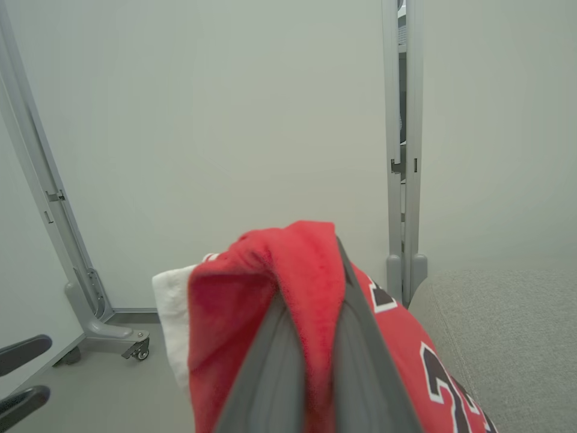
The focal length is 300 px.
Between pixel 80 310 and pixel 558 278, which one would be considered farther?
pixel 80 310

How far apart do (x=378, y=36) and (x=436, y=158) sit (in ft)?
1.024

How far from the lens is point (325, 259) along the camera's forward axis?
3.54 inches

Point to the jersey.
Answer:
(236, 313)

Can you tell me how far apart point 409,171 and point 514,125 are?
0.827 ft

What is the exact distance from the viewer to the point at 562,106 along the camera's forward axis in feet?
1.988

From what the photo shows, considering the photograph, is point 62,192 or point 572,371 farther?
point 62,192

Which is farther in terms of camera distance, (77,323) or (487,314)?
(77,323)

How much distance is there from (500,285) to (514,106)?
0.459 meters

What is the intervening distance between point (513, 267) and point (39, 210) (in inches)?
43.20

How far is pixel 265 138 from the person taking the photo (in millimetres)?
760

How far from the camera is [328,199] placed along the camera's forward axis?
2.563ft

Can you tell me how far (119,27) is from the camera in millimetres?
727

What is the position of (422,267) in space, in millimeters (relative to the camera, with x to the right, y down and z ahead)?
(361, 140, 774)

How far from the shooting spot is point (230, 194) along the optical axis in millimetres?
829

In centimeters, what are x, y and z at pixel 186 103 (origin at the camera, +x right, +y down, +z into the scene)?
(-26.1, -28.8, 76.5)

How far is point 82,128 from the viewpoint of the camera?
839mm

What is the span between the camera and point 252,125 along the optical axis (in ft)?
2.478

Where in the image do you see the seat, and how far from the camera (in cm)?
(555,325), 32.2 cm
